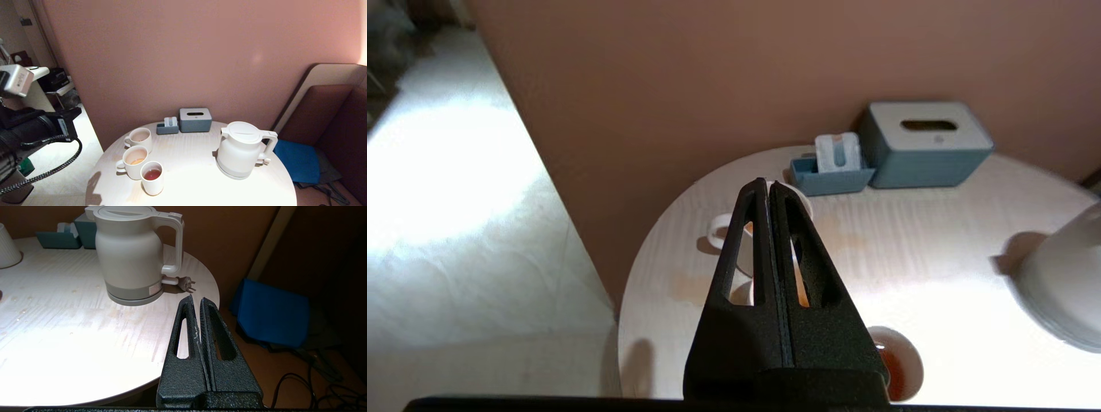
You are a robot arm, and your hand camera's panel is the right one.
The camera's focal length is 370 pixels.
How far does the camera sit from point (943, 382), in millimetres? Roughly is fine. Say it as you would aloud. Four hundred thirty millimetres
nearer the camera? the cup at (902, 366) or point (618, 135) The cup at (902, 366)
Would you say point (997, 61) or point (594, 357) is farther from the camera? Point (594, 357)
